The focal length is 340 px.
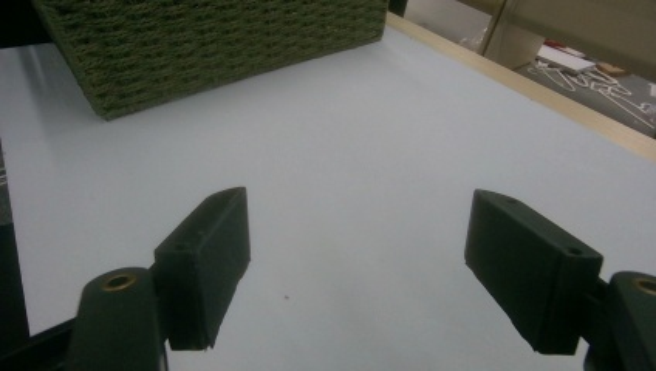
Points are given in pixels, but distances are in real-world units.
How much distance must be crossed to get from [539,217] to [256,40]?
0.352 m

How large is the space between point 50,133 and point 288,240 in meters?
0.244

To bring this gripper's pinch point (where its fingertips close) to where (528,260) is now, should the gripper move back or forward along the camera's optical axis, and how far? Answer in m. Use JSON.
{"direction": "back", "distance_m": 0.035}

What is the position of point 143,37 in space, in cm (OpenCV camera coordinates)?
(-16.3, -13.0, 29.5)

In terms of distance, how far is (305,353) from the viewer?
7.39 inches

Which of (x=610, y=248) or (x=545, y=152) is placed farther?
(x=545, y=152)

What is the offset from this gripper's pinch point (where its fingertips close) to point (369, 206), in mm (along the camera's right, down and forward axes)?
(24, 10, 154)

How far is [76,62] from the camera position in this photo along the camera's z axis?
10.87 inches

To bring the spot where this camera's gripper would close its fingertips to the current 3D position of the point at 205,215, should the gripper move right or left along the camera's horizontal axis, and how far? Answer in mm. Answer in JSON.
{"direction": "left", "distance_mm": 39}

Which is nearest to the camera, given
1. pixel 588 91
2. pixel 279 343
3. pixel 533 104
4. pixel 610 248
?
pixel 279 343

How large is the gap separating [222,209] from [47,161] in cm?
28.1

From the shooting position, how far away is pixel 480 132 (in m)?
0.347

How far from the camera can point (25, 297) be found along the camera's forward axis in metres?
0.199

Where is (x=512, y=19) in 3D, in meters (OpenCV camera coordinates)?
(0.868, -0.778, 1.562)

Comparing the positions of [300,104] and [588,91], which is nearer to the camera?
[300,104]

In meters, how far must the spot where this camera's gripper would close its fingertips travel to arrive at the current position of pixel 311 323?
0.117

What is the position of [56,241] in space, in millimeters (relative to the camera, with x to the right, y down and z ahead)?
(-183, 38, 225)

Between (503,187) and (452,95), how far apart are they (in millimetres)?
151

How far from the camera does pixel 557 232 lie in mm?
75

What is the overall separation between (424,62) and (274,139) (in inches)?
9.98

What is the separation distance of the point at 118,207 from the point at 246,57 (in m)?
0.209

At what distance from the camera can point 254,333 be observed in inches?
7.61

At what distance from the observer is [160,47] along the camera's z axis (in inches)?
12.14

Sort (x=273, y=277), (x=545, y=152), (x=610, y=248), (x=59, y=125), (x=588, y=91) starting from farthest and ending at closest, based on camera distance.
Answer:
(x=588, y=91) → (x=545, y=152) → (x=59, y=125) → (x=610, y=248) → (x=273, y=277)

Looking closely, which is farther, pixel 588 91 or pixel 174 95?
pixel 588 91

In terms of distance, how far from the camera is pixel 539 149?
1.097 ft

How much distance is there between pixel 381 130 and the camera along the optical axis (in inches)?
13.23
